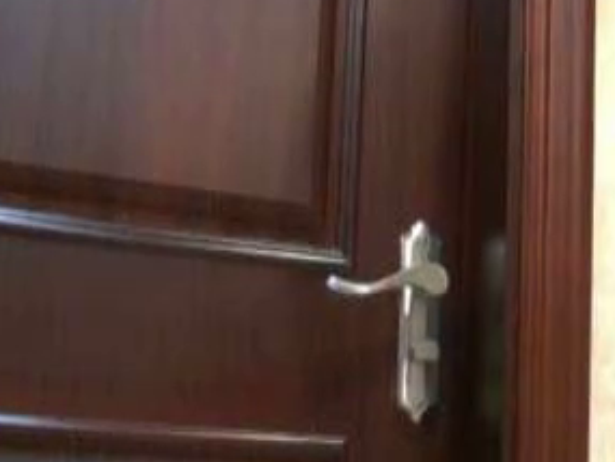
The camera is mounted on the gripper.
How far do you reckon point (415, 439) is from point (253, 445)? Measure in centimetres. About 16.1cm apart.
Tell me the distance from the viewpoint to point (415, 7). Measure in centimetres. Looks like 74.1cm.
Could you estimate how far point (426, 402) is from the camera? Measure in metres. Maybe 0.680m.
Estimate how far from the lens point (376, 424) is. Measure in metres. About 0.680m.
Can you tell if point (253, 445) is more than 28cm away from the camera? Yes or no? Yes
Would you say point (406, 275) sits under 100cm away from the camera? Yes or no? Yes
